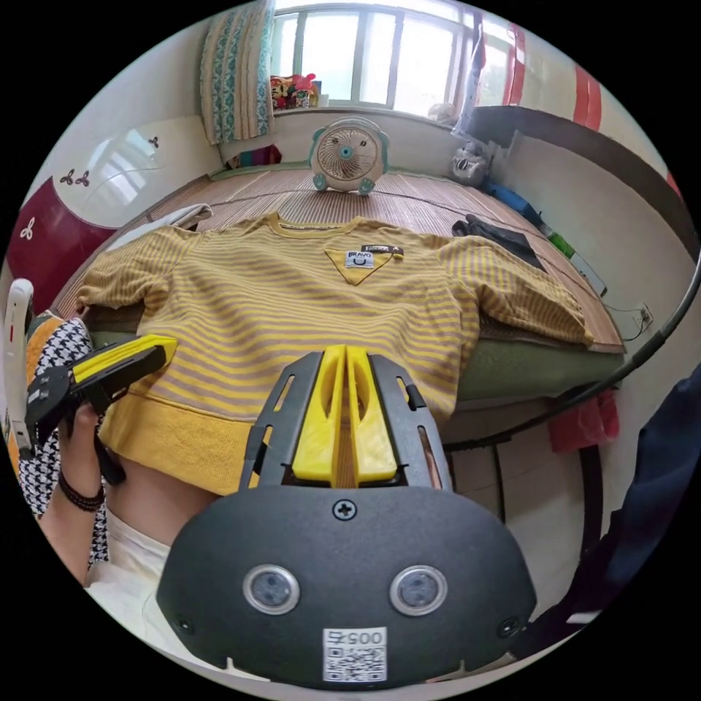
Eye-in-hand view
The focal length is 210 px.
| point x=296, y=208 ↔ point x=466, y=427 distance (centimeters) | 99.9 |
| point x=458, y=306 z-depth (centimeters) | 29.6 |
| camera depth of point x=209, y=215 (centimeters) | 46.9 |
| line length point x=472, y=445 to point x=450, y=332 (centimeters) | 64.3 |
| depth reading for point x=483, y=240 (centimeters) | 36.3 |
